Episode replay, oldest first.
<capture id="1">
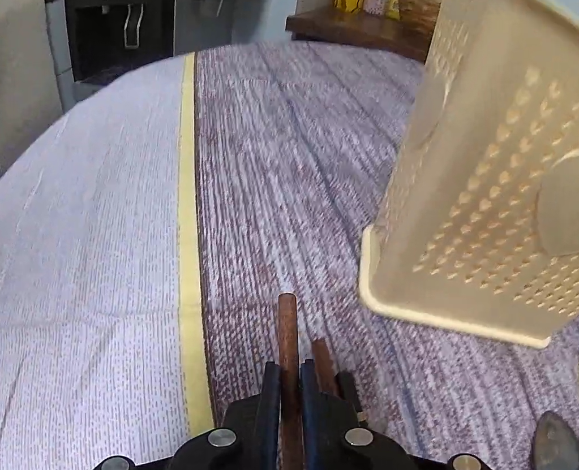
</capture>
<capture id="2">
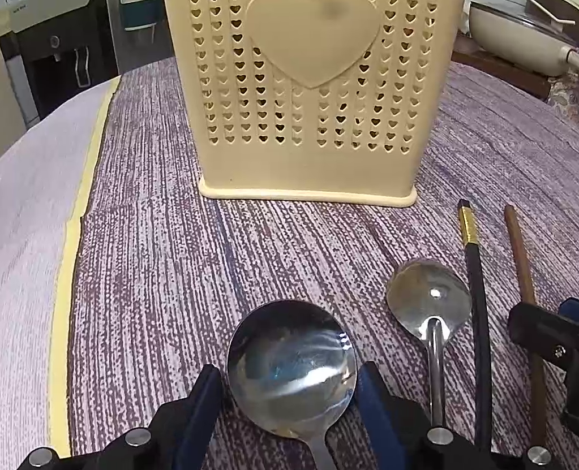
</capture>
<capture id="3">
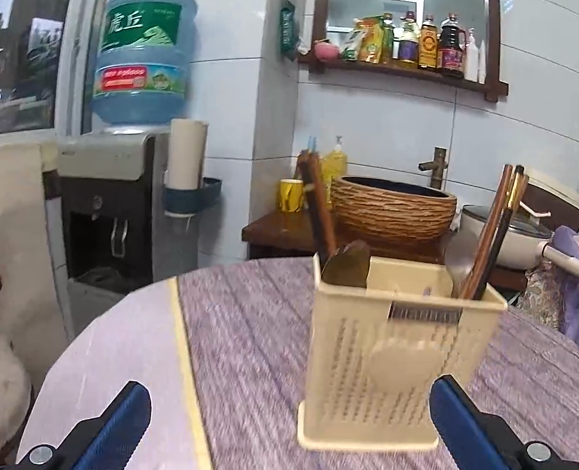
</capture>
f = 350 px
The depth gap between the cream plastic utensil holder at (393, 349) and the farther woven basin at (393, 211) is 0.636 m.
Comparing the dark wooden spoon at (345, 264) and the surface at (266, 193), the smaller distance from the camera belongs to the dark wooden spoon at (345, 264).
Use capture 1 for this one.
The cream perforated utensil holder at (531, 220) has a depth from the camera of 0.106 m.
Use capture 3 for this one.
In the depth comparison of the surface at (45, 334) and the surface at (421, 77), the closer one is the surface at (45, 334).
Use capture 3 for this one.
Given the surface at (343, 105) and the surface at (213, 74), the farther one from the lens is the surface at (343, 105).
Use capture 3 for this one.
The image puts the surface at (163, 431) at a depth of 0.252 m.
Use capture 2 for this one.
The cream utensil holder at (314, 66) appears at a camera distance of 0.147 m.
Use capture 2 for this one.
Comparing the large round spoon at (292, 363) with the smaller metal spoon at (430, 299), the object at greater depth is the smaller metal spoon.
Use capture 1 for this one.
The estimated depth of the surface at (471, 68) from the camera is 0.081 m.
